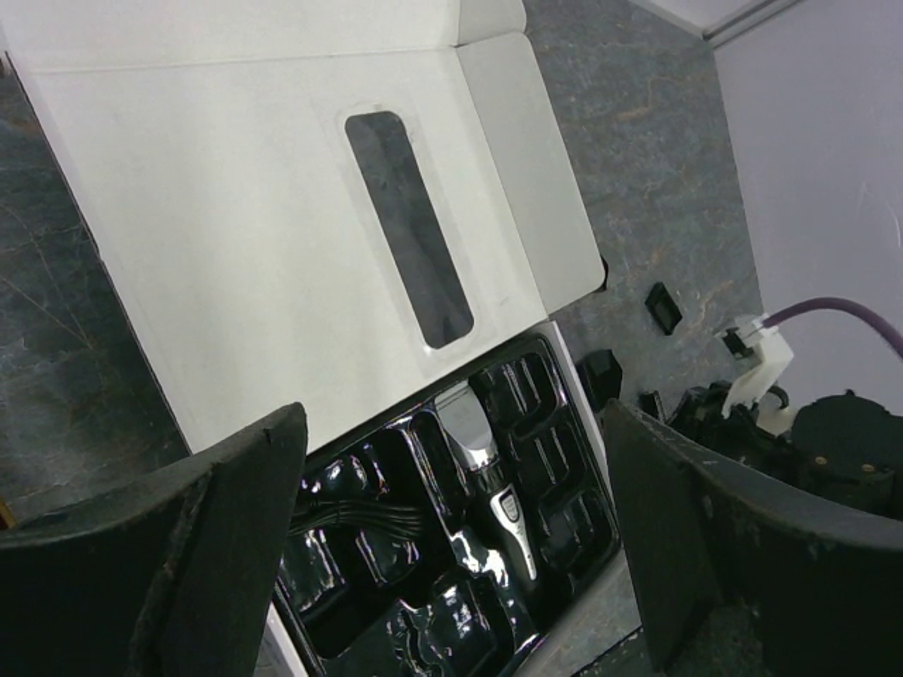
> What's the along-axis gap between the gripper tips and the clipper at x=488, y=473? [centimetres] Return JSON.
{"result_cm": 9.3}
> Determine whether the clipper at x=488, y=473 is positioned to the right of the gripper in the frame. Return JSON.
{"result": true}
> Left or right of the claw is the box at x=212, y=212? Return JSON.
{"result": "left"}
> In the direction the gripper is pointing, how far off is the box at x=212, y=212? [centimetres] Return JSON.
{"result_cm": 14.3}
